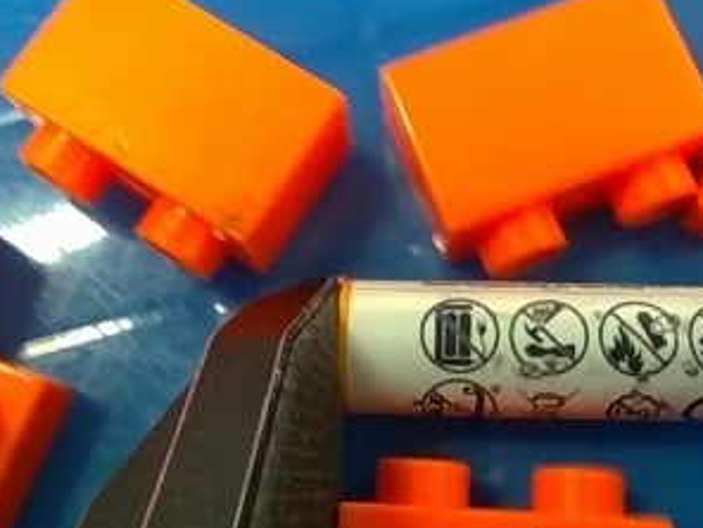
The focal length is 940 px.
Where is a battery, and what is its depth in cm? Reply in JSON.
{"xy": [428, 348], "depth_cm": 9.6}
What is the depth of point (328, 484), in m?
0.084
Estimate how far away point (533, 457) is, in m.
0.104
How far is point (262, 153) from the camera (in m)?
0.099
